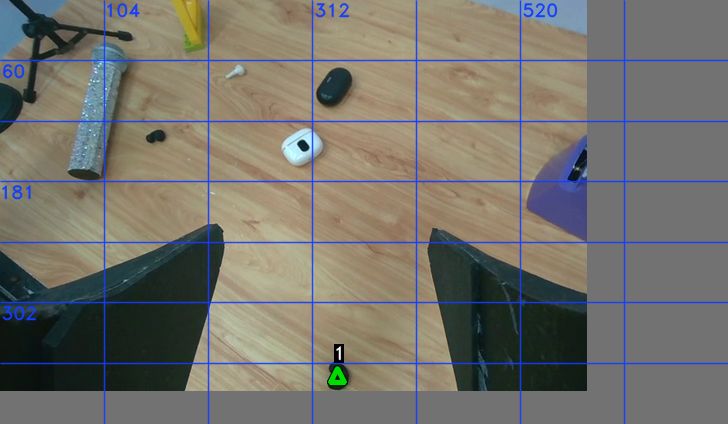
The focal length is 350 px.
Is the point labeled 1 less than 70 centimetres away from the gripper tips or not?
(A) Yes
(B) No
(A) Yes
